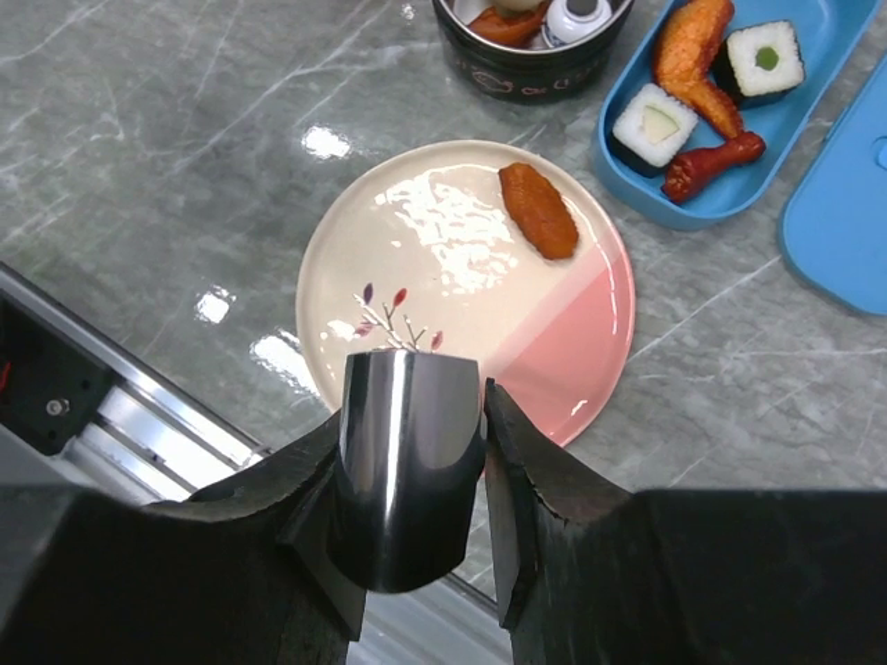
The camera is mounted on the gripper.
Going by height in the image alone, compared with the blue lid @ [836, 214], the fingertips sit lower.
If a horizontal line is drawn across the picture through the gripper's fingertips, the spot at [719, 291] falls above it.
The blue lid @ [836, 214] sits 0.313m from the gripper's fingertips.
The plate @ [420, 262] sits 0.207m from the gripper's fingertips.
